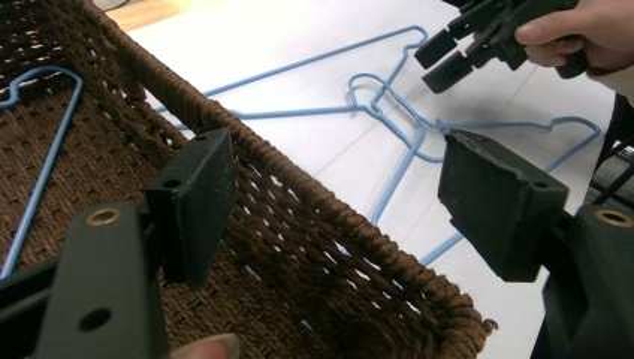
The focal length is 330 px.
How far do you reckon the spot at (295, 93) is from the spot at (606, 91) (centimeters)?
about 42.3 cm

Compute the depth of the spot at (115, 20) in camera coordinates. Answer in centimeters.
about 42.7 cm

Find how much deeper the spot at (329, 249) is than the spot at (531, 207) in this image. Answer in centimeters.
about 6.4 cm

